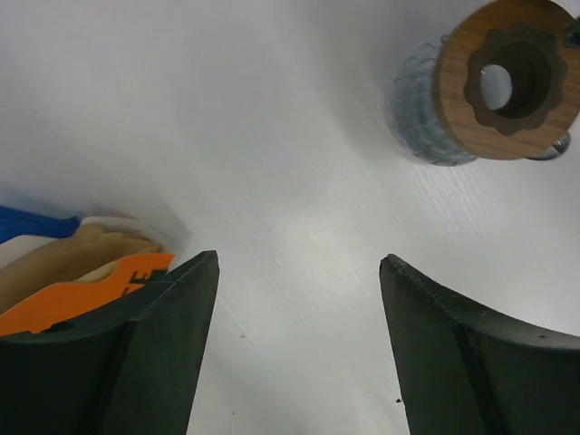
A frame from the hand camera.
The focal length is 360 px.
<question>In this picture, how far from the camera is point x=217, y=48?</question>
<answer>12 in</answer>
<question>In the actual world, point x=522, y=290 is how far from point x=529, y=44?</question>
<answer>10 in</answer>
<question>Where along the depth axis is point x=373, y=245, counting from the camera?</question>
<answer>14 in</answer>
<question>What is the depth value of point x=83, y=207?</question>
<answer>13 in</answer>
